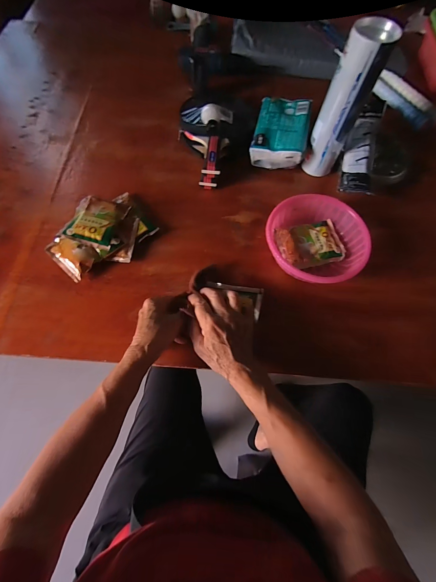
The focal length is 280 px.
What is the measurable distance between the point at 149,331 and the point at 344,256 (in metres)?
0.359

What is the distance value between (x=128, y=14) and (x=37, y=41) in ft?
0.857

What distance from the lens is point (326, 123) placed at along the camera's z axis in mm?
492

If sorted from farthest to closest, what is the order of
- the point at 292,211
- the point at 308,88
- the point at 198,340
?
the point at 308,88
the point at 292,211
the point at 198,340

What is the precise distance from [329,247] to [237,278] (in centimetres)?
17.2

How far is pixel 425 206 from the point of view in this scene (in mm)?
509

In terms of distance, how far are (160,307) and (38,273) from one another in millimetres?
243

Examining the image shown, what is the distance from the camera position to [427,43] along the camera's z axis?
0.693 metres

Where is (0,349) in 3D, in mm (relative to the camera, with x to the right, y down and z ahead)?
(-329, 88, 417)

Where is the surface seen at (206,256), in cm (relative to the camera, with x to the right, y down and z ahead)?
(-2.0, -6.1, 48.7)

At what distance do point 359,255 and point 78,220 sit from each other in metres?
0.475

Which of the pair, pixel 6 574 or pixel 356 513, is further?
pixel 356 513

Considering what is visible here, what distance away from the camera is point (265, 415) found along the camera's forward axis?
1.084ft

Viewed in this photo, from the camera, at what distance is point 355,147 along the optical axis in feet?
1.774

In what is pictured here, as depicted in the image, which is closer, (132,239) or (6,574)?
(6,574)

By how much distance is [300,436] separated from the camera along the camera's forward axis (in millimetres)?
310

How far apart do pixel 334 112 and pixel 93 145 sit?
0.481m

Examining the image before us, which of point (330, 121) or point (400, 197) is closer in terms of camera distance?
point (330, 121)

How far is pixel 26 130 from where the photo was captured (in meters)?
0.608

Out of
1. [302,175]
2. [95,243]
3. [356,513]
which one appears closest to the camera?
[356,513]

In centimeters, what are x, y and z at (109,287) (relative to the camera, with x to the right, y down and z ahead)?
(-18.1, -0.6, 46.0)

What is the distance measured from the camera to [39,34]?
74.3cm

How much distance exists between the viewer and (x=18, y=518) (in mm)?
237
